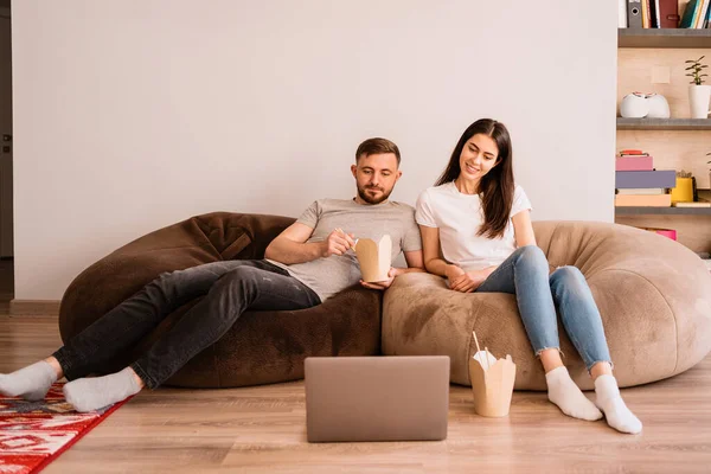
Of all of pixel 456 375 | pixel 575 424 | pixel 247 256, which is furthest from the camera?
pixel 247 256

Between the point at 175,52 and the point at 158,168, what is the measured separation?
0.57 m

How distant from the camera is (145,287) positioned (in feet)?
8.26

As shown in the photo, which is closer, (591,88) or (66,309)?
(66,309)

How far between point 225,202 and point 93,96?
32.9 inches

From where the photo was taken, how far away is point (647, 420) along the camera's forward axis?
2.13 meters

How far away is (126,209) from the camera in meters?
3.88

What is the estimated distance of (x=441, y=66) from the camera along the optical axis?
149 inches

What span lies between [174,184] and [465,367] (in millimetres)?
1980

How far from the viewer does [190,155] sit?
3848 millimetres

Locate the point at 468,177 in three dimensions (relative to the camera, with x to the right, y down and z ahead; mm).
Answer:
(418, -221, 2883)

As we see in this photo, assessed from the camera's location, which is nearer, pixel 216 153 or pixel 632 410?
pixel 632 410

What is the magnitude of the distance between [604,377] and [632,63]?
2623mm

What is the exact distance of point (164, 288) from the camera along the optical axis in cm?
251

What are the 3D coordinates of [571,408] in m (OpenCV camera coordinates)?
(0.60, 0.47, 2.15)

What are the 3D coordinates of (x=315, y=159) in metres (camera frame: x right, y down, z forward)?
(-0.19, -0.38, 3.82)

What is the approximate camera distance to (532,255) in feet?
7.91

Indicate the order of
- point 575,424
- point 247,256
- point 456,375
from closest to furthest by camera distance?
point 575,424, point 456,375, point 247,256

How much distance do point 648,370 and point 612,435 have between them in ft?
1.72

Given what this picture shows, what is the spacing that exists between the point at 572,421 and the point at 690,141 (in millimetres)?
2658

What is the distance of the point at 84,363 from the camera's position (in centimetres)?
230

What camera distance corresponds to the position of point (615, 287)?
2520 mm

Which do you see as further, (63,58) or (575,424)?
(63,58)
